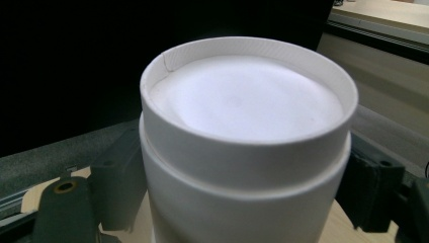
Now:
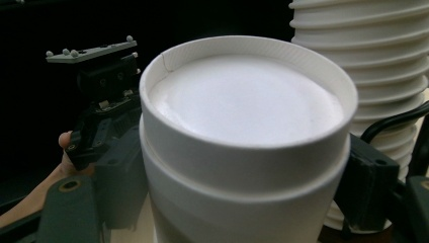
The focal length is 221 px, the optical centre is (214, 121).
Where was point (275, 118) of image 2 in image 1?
moved
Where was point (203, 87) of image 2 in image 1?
moved
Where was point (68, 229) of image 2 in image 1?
on the gripper
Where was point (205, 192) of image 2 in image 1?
moved
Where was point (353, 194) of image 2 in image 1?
on the gripper
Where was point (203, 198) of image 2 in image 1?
moved
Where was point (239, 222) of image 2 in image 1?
moved
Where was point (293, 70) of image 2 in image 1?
moved
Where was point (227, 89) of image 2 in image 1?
moved
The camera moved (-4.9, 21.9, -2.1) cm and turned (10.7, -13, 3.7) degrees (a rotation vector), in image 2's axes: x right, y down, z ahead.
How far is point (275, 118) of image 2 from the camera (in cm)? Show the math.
In image 1: it moved, so can't triangulate
Estimated depth ≈ 6.7 cm
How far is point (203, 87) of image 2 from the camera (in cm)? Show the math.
In image 1: it moved, so can't triangulate
Estimated depth ≈ 7.7 cm
